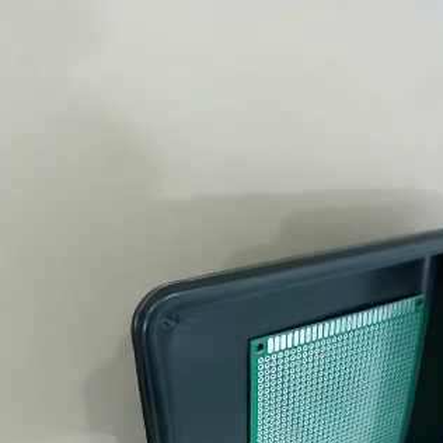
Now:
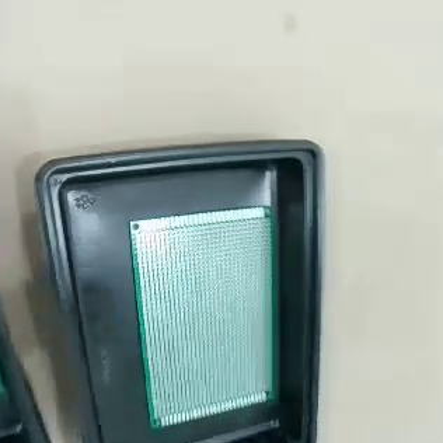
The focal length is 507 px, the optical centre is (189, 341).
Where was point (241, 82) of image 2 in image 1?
[183, 43]
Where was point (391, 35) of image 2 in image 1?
out of view
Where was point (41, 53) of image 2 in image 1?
out of view
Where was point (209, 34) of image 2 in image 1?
out of view
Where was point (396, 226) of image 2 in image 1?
out of view
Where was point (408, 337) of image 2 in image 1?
out of view
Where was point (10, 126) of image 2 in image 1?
out of view
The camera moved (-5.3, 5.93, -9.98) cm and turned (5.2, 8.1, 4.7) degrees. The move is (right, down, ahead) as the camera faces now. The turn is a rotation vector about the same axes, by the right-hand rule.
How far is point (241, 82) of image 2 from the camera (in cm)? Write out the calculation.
In image 1: (183, 43)
Lens distortion: too large to triangulate
Depth by eye: about 23.3 cm
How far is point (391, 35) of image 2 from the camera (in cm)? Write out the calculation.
In image 1: out of view, so can't triangulate
Depth by eye: about 25.0 cm
